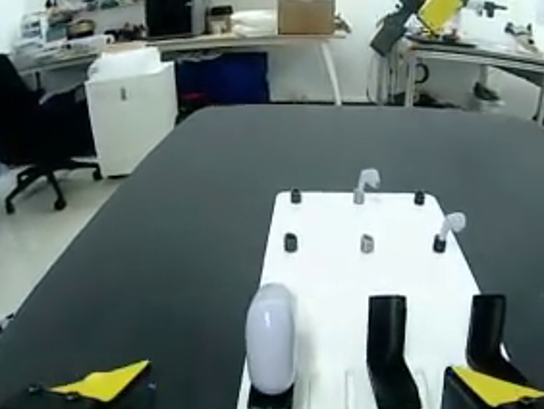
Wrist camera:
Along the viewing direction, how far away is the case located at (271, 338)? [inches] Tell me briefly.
Relative to the camera, the case located at (271, 338) sits at a depth of 7 in.
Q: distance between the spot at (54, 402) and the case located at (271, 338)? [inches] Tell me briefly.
As the crow flies, the spot at (54, 402) to the case located at (271, 338) is 4 in.
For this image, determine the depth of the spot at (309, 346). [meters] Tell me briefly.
Relative to the camera, the spot at (309, 346) sits at a depth of 0.23 m.
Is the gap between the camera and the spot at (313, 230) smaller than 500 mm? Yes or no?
Yes
